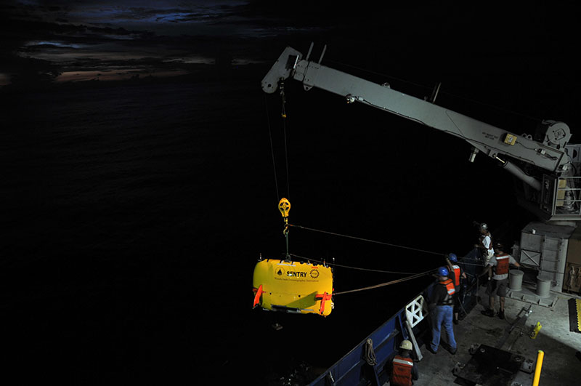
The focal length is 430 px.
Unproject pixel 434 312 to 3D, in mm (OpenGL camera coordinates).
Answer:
(2985, -2466, -8820)

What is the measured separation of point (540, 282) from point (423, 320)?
127 inches

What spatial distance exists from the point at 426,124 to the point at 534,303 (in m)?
5.53

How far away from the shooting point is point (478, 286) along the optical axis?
1156 centimetres

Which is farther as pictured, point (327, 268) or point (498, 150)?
point (498, 150)

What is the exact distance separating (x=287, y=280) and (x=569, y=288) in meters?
7.44

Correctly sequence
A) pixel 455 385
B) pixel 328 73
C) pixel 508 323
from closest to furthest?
pixel 455 385 → pixel 508 323 → pixel 328 73

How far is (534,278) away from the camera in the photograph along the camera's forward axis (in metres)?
12.0

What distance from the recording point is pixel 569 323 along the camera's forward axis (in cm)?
981

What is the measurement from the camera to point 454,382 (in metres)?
8.08

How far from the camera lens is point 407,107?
1216 centimetres

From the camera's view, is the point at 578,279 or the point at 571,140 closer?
the point at 578,279

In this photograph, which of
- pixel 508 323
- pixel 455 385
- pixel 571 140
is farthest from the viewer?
pixel 571 140

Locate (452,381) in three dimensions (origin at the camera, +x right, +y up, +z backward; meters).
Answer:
(3.09, -3.58, -8.11)

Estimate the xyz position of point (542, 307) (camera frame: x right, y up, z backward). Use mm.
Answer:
(6253, -2851, -10586)

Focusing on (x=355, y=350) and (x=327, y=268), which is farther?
(x=327, y=268)

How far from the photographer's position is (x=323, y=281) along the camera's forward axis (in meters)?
9.92

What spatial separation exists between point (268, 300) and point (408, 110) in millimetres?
6580

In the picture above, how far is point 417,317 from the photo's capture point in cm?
962

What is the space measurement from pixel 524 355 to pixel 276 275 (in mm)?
5471

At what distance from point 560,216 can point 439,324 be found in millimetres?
6123

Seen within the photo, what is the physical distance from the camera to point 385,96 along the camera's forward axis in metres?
12.1

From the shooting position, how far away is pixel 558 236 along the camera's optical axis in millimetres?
11219
